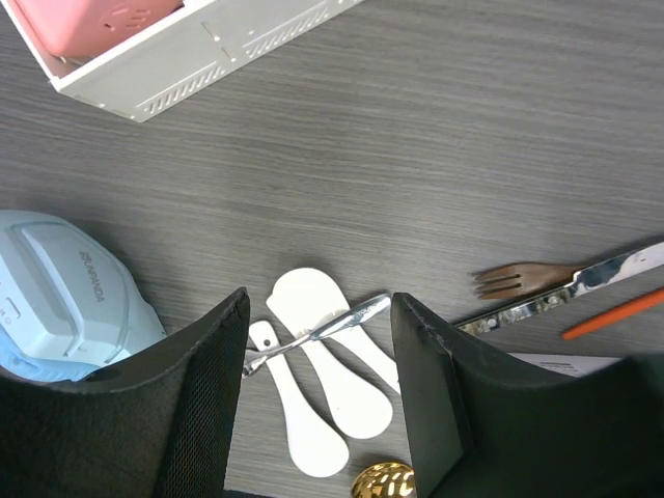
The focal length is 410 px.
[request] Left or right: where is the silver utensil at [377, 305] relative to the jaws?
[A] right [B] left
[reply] A
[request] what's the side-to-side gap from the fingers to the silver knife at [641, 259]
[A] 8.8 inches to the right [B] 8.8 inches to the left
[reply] A
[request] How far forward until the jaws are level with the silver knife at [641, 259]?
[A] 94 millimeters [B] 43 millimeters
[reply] A
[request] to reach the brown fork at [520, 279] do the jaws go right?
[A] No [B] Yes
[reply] B
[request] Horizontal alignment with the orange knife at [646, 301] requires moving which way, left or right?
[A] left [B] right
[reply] B
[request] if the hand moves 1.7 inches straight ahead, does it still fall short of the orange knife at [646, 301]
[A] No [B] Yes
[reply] B
